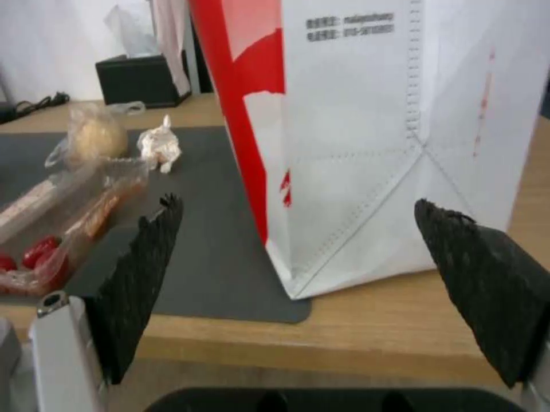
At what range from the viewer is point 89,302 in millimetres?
72

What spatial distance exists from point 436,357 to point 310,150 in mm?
140

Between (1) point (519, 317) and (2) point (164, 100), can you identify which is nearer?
(1) point (519, 317)

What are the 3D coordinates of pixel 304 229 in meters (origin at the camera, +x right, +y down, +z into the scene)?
(0.022, 0.013, 0.219)

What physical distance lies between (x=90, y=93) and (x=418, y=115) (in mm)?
1026

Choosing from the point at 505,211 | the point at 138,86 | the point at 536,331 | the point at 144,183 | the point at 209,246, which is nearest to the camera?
the point at 536,331

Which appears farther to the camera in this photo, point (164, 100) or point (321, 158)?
point (164, 100)

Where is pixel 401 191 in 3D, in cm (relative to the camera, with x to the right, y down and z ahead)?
(9.4, -0.9, 20.9)

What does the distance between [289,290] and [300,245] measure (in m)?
0.034

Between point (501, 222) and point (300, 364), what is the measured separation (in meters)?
0.190

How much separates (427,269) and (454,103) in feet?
0.343

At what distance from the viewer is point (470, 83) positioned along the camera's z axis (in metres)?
0.190

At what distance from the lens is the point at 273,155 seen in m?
0.206

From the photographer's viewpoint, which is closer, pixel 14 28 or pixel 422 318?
pixel 422 318

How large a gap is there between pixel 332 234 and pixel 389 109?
3.15 inches

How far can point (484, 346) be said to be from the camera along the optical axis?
0.088 m

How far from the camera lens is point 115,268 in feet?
0.260

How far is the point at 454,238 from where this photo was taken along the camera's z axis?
99 mm

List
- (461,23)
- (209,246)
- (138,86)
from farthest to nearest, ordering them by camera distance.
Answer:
(138,86) > (209,246) > (461,23)

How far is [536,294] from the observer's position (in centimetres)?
7.2

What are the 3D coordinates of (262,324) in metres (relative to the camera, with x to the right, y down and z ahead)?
(-0.011, 0.071, 0.226)

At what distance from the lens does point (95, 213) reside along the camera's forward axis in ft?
1.059

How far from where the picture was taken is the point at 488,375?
190mm
